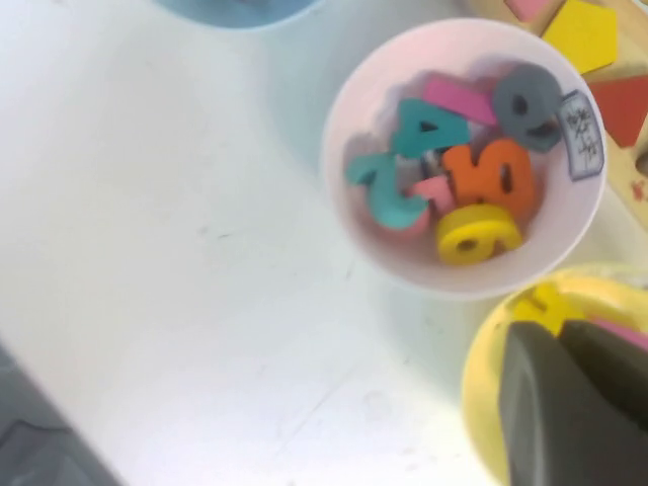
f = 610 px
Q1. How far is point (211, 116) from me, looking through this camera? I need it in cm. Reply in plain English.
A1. The estimated depth of point (211, 116) from the camera is 30.7 centimeters.

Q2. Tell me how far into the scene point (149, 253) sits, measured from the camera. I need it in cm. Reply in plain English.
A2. Point (149, 253) is at a depth of 31.3 centimeters.

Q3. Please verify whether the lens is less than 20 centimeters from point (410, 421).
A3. No.

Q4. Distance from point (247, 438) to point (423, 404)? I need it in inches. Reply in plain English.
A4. Point (247, 438) lies at a distance from point (423, 404) of about 3.6 inches.

